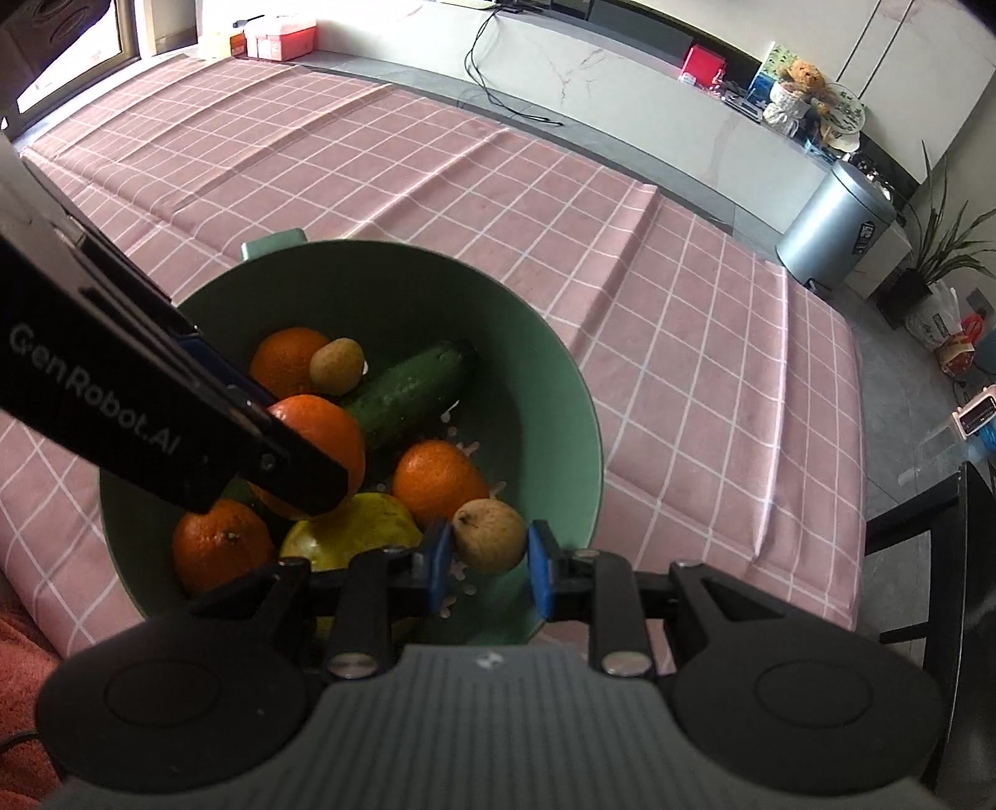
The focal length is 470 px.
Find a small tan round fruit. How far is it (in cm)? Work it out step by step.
Location: (489, 529)
Edges: (489, 498), (489, 572)
Apparent size = 572 - 498 = 74 px
True size ~ 2.3 cm
Distance from the camera = focal length * true size / apparent size = 470 * 2.3 / 74 = 14.6 cm
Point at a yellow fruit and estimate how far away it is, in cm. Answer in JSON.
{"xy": [368, 521], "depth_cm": 16.5}
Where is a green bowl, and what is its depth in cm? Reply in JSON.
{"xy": [396, 299], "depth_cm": 21.9}
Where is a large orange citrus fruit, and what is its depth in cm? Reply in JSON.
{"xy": [323, 423], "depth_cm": 15.4}
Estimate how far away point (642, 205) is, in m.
0.406
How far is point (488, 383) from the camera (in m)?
0.228
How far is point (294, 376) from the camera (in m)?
0.202
